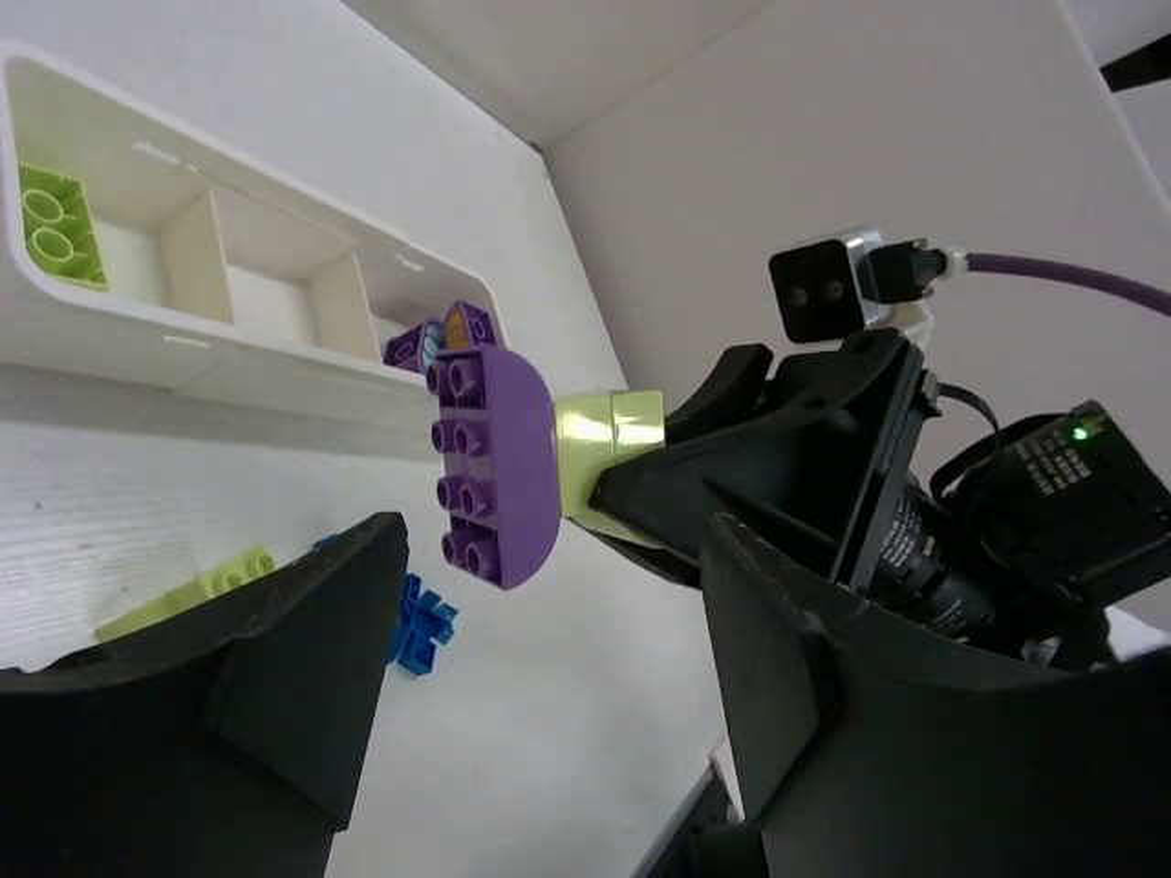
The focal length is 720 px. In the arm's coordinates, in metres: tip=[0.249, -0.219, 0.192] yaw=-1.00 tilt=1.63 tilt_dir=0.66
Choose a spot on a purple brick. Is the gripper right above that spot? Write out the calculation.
Purple brick: pixel (498, 494)
Spot straight below the gripper: (68, 743)
Error right in the image: about 0.005 m
Error up in the image: about 0.025 m
Image right, in the arm's axes = (cos(yaw), sin(yaw)) = (cos(-1.00), sin(-1.00)) = (0.540, -0.841)
Image up, in the arm's axes = (-sin(yaw), cos(yaw)) = (0.841, 0.540)
Move = error right * image right + error up * image up = 0.005 * (0.540, -0.841) + 0.025 * (0.841, 0.540) = (0.024, 0.009) m
Goal = tip + move = (0.249, -0.219) + (0.024, 0.009) = (0.273, -0.210) m
Distance to move = sqrt(0.024^2 + 0.009^2) = 0.026 m
Lined up (within 0.02 m)? 0.026 >= 0.02, so no
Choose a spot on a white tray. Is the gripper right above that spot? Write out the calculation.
White tray: pixel (258, 293)
Spot straight below the gripper: (68, 743)
Error right in the image: about -0.022 m, after correcting for the viewing angle (in raw pixels, the point is right of the landing spot)
Error up in the image: about 0.225 m
Image right, in the arm's axes = (cos(yaw), sin(yaw)) = (cos(-1.00), sin(-1.00)) = (0.540, -0.841)
Image up, in the arm's axes = (-sin(yaw), cos(yaw)) = (0.841, 0.540)
Move = error right * image right + error up * image up = -0.022 * (0.540, -0.841) + 0.225 * (0.841, 0.540) = (0.177, 0.140) m
Goal = tip + move = (0.249, -0.219) + (0.177, 0.140) = (0.426, -0.079) m
Distance to move = sqrt(0.177^2 + 0.140^2) = 0.226 m
Lined up (within 0.02 m)? 0.226 >= 0.02, so no
